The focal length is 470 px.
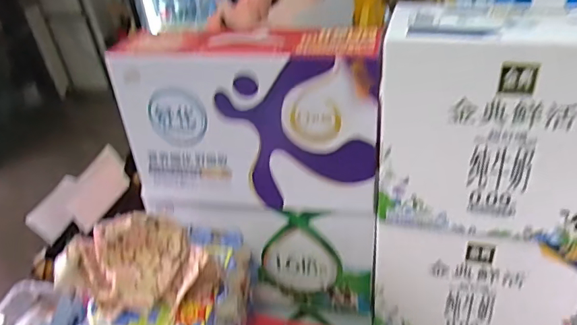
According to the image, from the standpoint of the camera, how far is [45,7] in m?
2.200

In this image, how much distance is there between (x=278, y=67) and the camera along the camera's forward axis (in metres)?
0.523

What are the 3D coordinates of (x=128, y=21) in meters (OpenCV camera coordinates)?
(-0.817, -0.720, 2.401)

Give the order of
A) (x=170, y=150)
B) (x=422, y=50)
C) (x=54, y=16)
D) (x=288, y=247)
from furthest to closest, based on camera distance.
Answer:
(x=54, y=16) > (x=288, y=247) > (x=170, y=150) > (x=422, y=50)

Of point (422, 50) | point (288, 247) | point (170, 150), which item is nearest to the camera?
point (422, 50)

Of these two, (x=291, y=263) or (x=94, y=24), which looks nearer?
(x=291, y=263)

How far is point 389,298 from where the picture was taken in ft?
2.274

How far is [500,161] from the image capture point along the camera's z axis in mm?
515

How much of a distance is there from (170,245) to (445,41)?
384mm

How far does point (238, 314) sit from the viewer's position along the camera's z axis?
0.601 metres

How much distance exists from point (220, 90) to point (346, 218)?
248mm

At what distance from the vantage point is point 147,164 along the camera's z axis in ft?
2.091

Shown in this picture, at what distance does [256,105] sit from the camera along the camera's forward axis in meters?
0.559

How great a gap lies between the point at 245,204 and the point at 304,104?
0.175m

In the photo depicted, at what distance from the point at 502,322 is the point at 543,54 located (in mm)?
394

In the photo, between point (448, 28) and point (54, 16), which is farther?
point (54, 16)

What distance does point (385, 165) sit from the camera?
21.91 inches

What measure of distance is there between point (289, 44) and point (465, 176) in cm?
25.1

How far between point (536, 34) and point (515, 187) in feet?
0.561

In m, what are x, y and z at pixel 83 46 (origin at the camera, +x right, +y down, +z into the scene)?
(-1.037, -0.589, 2.386)

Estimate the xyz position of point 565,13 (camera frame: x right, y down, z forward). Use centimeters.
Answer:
(29.1, -15.6, 49.5)

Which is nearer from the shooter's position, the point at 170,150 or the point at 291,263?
the point at 170,150

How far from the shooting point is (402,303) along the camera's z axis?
69.5cm
